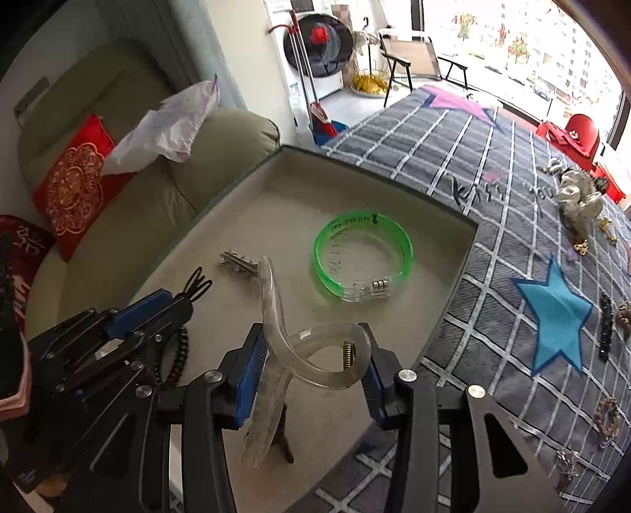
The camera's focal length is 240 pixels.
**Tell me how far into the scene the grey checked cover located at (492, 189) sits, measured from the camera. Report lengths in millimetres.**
around 206mm

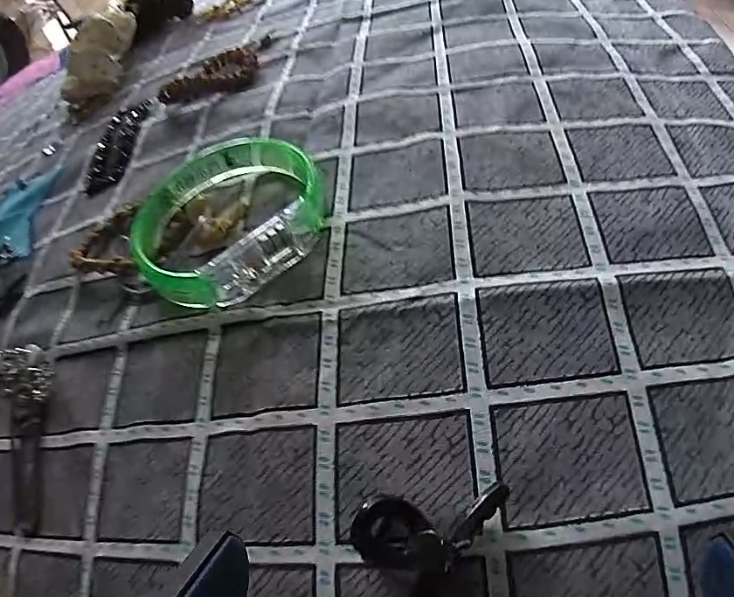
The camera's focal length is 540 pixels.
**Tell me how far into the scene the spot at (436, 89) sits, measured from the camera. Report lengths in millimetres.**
around 236mm

